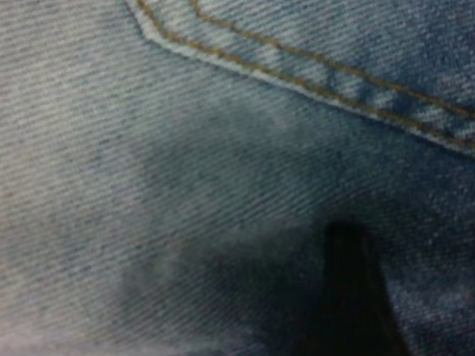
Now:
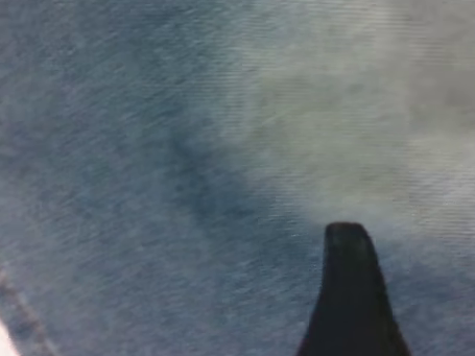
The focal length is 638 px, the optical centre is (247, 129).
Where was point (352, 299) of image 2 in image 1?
on the gripper
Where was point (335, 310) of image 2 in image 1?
on the gripper
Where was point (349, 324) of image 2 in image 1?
on the gripper
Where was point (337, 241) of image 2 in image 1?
on the gripper
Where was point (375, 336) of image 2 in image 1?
on the gripper
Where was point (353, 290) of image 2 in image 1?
on the gripper
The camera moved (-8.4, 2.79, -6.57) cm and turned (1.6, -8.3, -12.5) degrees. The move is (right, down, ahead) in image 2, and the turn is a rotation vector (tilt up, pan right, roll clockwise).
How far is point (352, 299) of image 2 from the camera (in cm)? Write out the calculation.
Match in image 1: it moves with the camera, so can't triangulate
Depth by eye ≈ 9.7 cm
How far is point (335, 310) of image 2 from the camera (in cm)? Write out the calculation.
Match in image 1: it moves with the camera, so can't triangulate
Depth by eye ≈ 9.4 cm
